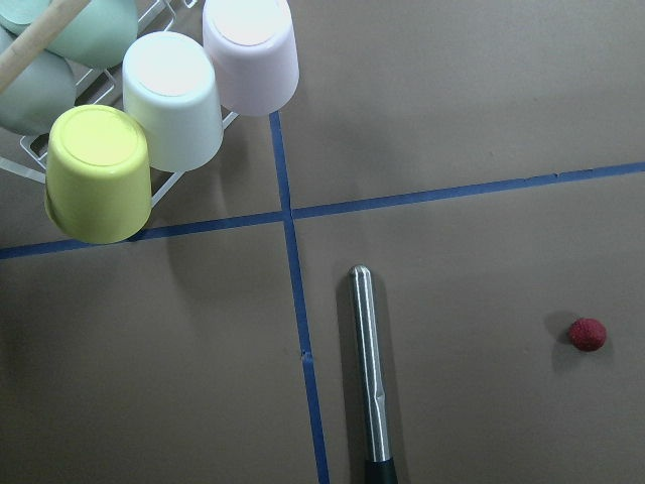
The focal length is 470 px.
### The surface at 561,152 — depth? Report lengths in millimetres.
It's roughly 457 mm from the lens.

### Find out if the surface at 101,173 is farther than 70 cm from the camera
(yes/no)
No.

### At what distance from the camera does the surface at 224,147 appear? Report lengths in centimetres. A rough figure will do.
The camera is 45 cm from the surface at 224,147.

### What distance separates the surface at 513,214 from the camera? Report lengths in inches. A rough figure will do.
Looks like 18 in.

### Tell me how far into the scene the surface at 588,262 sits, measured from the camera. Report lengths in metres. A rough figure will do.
Maybe 0.45 m.

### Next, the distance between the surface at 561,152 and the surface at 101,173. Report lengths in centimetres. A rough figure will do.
It's about 41 cm.

